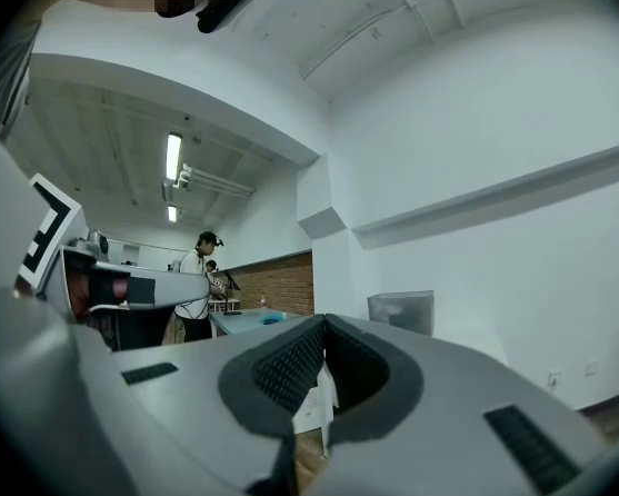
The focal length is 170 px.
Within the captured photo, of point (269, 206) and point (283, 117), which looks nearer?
point (283, 117)

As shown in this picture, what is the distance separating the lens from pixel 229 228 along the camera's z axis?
12.028ft

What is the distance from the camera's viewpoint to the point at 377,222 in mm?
1028

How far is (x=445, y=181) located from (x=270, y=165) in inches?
94.88

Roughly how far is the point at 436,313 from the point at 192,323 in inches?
84.80

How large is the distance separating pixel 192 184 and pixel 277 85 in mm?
2339

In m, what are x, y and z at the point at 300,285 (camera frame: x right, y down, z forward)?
(-0.094, 0.385, 1.732)

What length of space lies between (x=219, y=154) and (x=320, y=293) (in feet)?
8.36

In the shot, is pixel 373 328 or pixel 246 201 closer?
pixel 373 328

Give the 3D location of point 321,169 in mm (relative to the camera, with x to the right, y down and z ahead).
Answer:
(86, -594, 1197)

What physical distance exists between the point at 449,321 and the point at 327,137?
1.66m

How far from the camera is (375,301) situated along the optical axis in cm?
84.8

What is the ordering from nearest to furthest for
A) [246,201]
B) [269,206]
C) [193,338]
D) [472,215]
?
[472,215]
[193,338]
[269,206]
[246,201]

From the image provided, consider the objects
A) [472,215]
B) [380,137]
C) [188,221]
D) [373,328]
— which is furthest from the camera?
[188,221]

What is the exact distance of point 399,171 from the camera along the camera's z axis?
888mm

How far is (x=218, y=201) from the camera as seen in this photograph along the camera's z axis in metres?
3.61

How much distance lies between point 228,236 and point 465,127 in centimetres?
410.9

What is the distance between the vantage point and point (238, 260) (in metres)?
2.92

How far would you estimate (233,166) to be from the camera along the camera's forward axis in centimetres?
256.7

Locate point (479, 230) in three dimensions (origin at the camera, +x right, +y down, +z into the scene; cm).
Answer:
(90.5, -8.0, 64.4)

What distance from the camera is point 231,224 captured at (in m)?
3.56

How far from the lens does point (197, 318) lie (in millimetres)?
1567
